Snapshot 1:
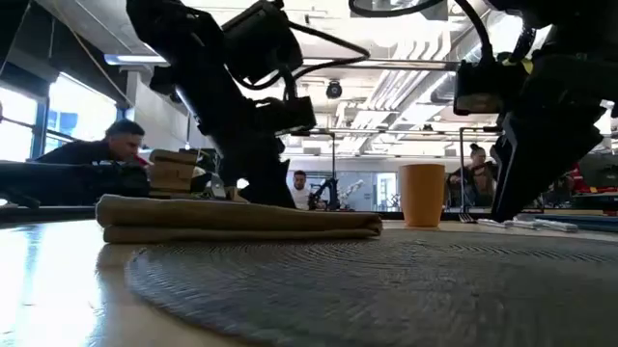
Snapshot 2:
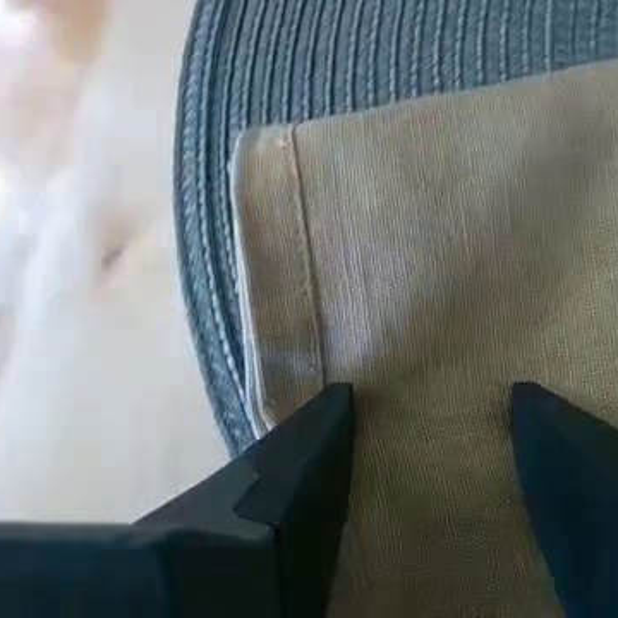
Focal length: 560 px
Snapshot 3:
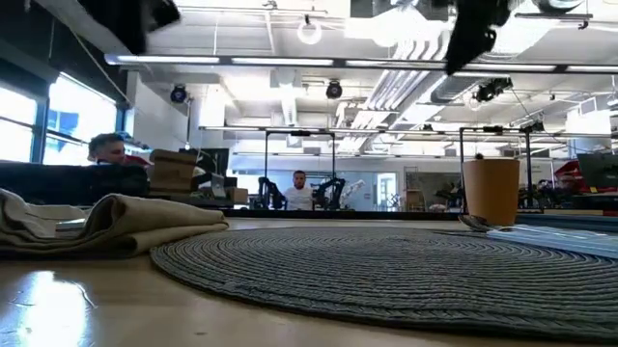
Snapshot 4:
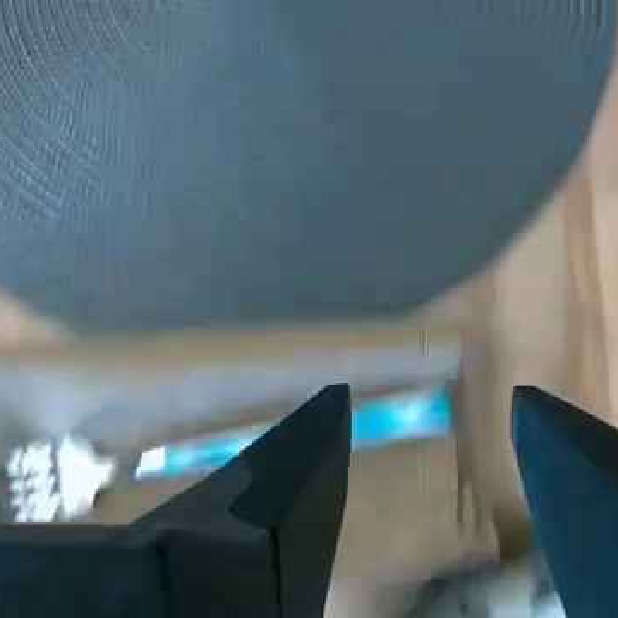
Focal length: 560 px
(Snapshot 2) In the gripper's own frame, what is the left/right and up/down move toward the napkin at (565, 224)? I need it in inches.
1.1 in to the right and 1.3 in up
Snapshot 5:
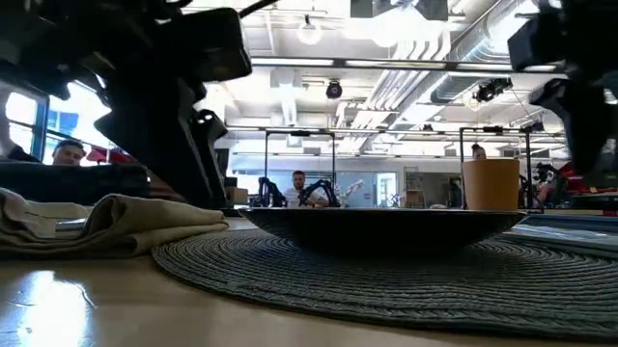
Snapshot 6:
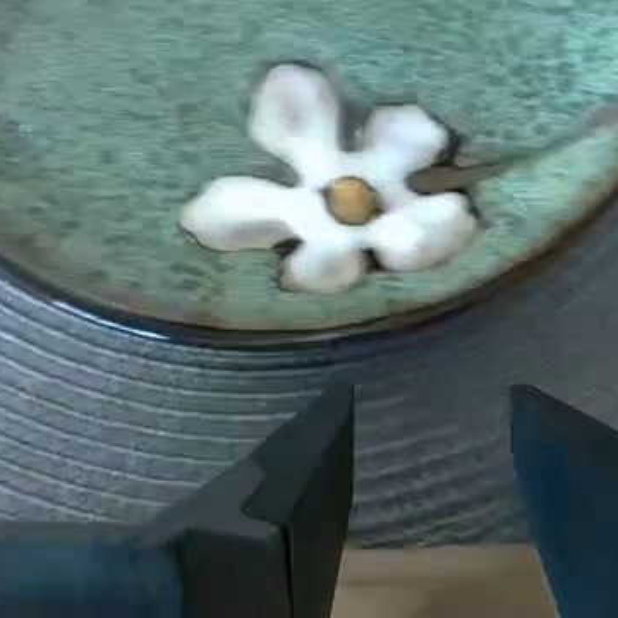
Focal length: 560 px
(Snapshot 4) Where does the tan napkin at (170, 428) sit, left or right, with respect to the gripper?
Left
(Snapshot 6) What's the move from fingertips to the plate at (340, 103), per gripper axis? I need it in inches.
0.8 in to the left, 2.3 in up and 2.8 in forward
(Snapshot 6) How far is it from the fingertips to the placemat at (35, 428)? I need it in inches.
About 3.9 in
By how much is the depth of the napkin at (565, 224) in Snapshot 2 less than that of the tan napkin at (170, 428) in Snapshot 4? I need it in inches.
4.9 in
